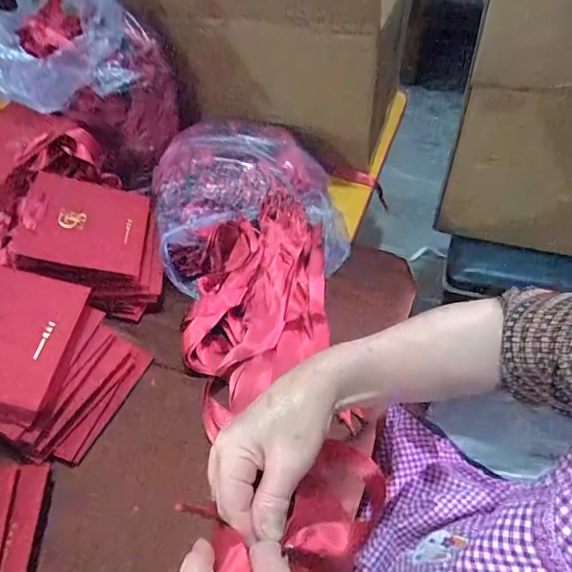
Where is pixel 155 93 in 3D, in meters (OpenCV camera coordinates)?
(-0.207, -0.305, 0.732)

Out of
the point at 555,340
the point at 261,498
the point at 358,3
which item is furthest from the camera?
the point at 358,3

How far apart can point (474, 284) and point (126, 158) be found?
585 mm

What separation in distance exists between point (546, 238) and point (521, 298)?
0.366 metres

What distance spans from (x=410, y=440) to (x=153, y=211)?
429 mm

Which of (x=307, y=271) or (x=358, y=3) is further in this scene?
(x=358, y=3)

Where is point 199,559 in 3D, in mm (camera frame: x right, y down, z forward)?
(-48, 151, 242)

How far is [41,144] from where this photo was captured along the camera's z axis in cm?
61.8

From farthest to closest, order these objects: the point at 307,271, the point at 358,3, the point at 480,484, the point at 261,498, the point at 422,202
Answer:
1. the point at 422,202
2. the point at 358,3
3. the point at 307,271
4. the point at 480,484
5. the point at 261,498

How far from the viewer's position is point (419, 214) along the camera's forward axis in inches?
54.85

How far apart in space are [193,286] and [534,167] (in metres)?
0.483

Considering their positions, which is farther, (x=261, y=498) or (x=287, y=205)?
(x=287, y=205)

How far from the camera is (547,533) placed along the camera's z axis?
22.5cm

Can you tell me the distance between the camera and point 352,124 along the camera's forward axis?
1389 millimetres

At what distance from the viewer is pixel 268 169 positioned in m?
0.648

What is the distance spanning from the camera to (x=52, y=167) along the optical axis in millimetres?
629

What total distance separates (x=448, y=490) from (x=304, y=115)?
102.3 centimetres

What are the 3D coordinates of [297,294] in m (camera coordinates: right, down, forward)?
(0.014, 0.011, 0.563)

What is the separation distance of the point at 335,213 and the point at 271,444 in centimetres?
41.8

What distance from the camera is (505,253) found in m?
0.699

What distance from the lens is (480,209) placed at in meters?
0.707

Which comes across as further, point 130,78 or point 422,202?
point 422,202

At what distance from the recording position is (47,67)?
2.049 ft
